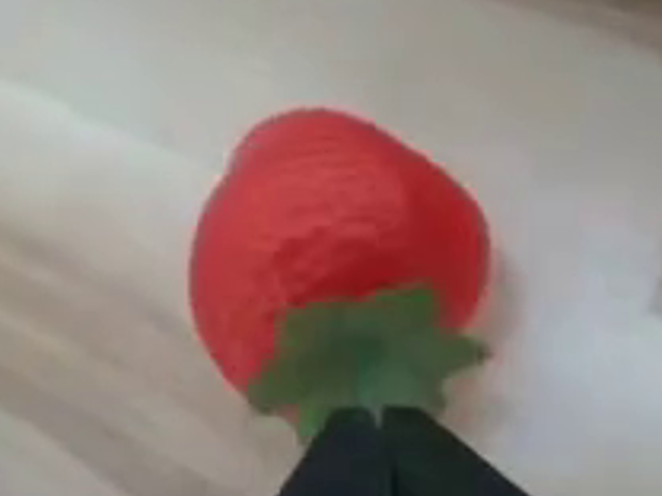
The red strawberry @ (338, 265) is how far from the camera? 0.129 m
How far from the camera would you say the thin green leaf cap @ (367, 357) is? 0.131 m
please estimate depth for the point at (628, 170) 0.146 m
What distance is the point at (361, 52) from the camera at? 0.162 m
I need to know: is the point at (23, 192) nearer the camera than the point at (466, 268) is? No
distance camera the point at (214, 271) 0.134 m
Please report the distance between the lens and the point at (167, 491). 0.153 m
I want to know how far the point at (622, 131) is from the camera. 0.148 m
